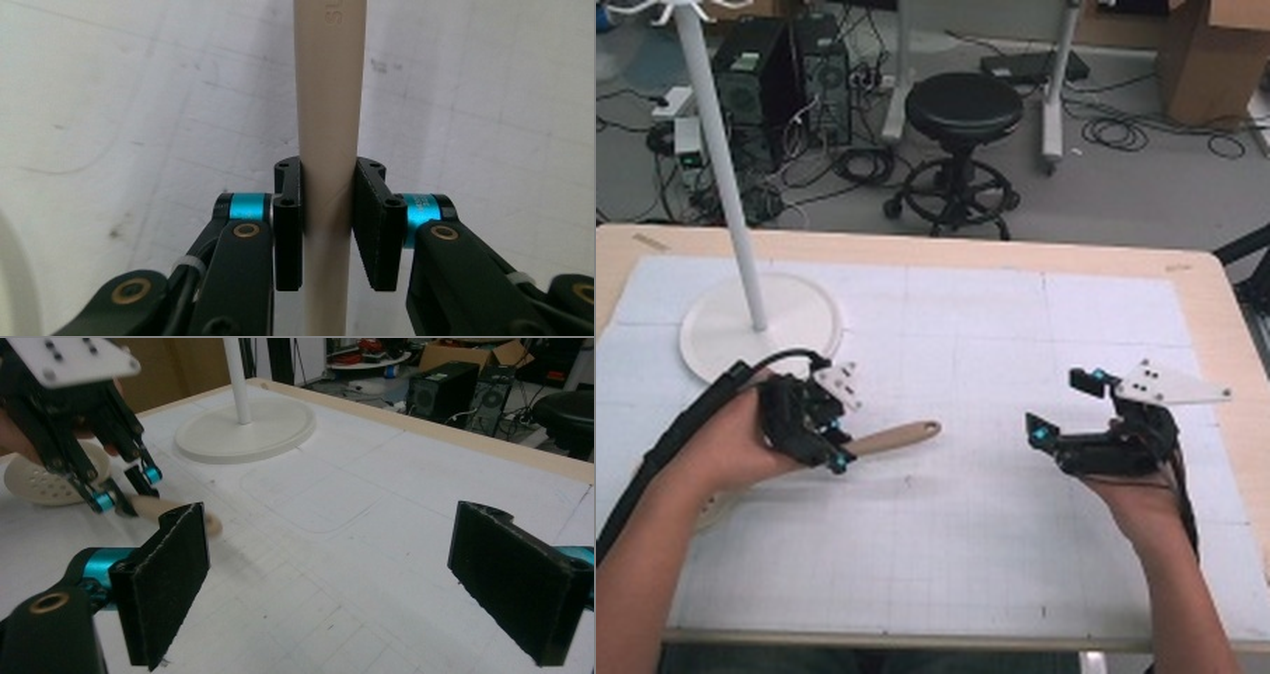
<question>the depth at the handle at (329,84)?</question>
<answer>Approximately 8.4 cm.</answer>
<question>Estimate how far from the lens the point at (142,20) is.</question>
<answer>Approximately 15.1 cm.</answer>
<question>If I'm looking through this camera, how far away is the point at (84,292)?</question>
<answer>Approximately 12.8 cm.</answer>
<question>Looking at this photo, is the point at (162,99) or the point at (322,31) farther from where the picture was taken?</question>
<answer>The point at (162,99).</answer>
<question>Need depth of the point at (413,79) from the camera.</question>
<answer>Approximately 14.9 cm.</answer>
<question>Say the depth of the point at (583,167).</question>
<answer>Approximately 14.4 cm.</answer>
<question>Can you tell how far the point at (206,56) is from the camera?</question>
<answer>Approximately 14.9 cm.</answer>
